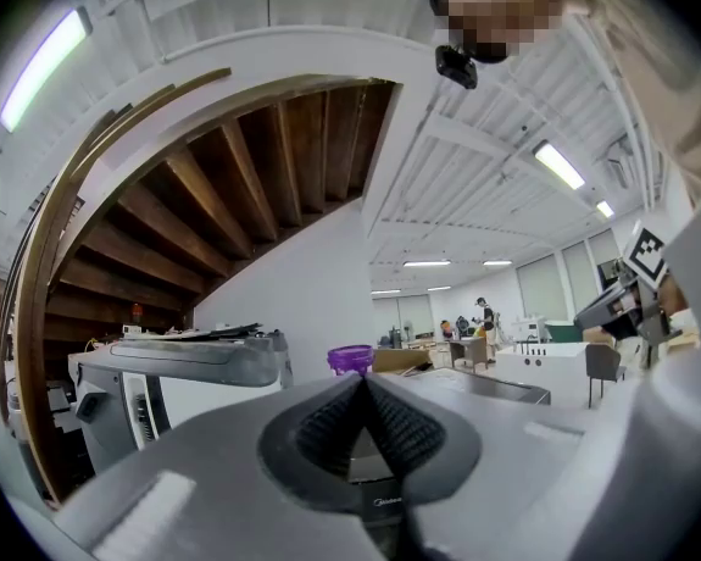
Not the pixel distance, the real one: how far is the spot at pixel [357, 343] from the spot at pixel [363, 255], in m?

0.89

how far away is the spot at pixel [352, 150] from the camera in this shot
[m]

1.26

Estimate, in the real 3D scene, the distance from the spot at pixel [499, 229] to the spot at pixel [411, 340]. [m]

3.71

Is the spot at pixel [499, 229] nearer the camera than the spot at pixel [338, 293], or is it the reverse?

spot at pixel [338, 293]

Let me check the distance from the spot at pixel [363, 149] to the spot at pixel [352, 150]. [m]

0.22

In this picture, how far from the camera is the spot at pixel [363, 149], in m?

1.41

What's farther from the viewpoint: the spot at pixel [363, 255] or the spot at pixel [411, 340]?

spot at pixel [411, 340]

